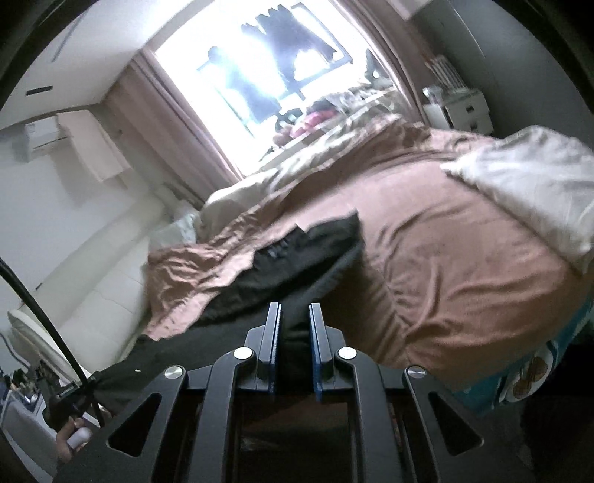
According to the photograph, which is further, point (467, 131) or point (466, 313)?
point (467, 131)

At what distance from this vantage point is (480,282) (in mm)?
244

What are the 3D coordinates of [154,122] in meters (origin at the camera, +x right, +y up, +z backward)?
(-1.097, 1.005, -1.418)

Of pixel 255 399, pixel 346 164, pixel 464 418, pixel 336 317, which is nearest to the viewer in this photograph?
pixel 464 418

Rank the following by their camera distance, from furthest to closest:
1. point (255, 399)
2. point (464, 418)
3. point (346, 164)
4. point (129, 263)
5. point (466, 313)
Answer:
1. point (129, 263)
2. point (346, 164)
3. point (466, 313)
4. point (255, 399)
5. point (464, 418)

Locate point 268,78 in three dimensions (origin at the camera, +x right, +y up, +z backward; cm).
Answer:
(-23.7, 160.0, -177.1)

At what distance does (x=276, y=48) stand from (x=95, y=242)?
214.0 centimetres

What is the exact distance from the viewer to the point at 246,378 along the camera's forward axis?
2.67 inches

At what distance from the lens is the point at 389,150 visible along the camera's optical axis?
2.829ft

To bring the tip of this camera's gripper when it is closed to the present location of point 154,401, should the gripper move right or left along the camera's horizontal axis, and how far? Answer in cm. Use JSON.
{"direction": "left", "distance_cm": 4.2}

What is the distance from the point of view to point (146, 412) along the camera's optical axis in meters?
0.04

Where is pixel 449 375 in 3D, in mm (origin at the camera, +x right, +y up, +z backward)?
(176, -142, -198)

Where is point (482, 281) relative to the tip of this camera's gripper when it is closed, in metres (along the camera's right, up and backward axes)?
(0.253, -0.004, -0.113)

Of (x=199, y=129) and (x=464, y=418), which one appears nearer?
(x=464, y=418)

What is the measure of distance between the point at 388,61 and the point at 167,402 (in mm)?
1908

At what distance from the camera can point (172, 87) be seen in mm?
1281

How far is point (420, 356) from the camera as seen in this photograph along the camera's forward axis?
22.9cm

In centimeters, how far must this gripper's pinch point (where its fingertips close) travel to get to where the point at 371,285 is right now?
27.5

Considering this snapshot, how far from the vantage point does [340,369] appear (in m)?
0.07

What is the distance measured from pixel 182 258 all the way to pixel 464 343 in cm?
136.5

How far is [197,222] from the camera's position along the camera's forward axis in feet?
5.12

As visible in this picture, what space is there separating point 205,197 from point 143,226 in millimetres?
601

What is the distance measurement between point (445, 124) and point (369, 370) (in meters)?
1.64

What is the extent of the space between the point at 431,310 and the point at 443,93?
1.73m

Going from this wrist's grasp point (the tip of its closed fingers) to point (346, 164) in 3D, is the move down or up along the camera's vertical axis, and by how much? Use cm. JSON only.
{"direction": "up", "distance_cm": 40.4}

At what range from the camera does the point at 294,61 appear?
1.65 metres
